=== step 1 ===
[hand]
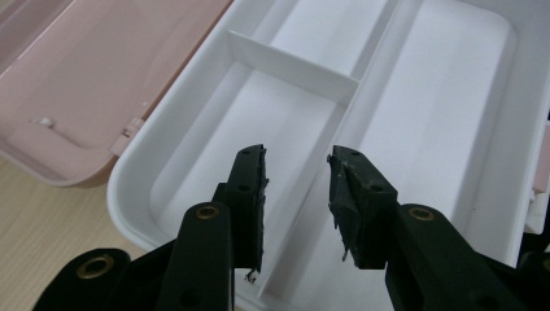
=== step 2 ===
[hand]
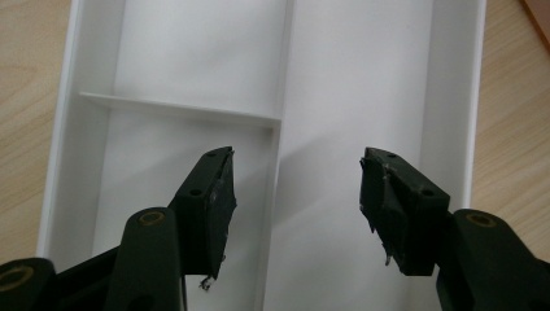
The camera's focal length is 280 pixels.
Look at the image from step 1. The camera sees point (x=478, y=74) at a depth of 10.5 inches.
